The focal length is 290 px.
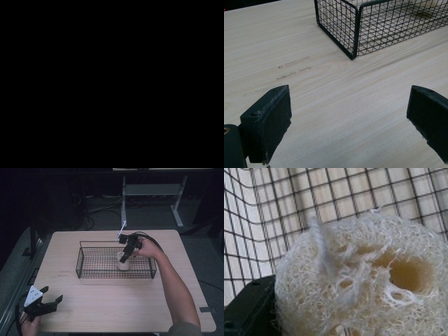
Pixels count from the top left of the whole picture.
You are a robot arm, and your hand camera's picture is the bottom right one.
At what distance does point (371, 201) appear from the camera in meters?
0.192

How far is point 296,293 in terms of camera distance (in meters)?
0.071

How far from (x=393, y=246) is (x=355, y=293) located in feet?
0.049

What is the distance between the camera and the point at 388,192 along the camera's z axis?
191 millimetres

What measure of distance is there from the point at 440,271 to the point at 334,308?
2.8 cm

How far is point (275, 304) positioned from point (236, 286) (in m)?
0.129

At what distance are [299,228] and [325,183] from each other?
0.035m

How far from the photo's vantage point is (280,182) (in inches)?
7.99

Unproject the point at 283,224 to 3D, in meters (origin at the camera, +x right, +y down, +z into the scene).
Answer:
(-0.036, -0.018, 0.199)

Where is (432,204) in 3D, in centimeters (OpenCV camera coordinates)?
(6.2, -3.0, 18.6)

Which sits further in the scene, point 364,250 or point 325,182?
point 325,182

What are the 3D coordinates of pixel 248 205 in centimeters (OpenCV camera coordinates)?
(-6.1, -3.2, 20.5)

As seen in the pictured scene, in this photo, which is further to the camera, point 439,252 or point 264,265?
point 264,265

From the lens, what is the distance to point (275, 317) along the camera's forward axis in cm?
8.4

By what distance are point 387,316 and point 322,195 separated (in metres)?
0.138

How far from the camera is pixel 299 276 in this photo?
7.0 centimetres

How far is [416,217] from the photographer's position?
0.186 m

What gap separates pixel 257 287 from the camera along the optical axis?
0.289 feet

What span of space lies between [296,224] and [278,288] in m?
0.126

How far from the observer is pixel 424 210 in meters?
0.187

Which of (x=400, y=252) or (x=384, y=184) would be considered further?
(x=384, y=184)
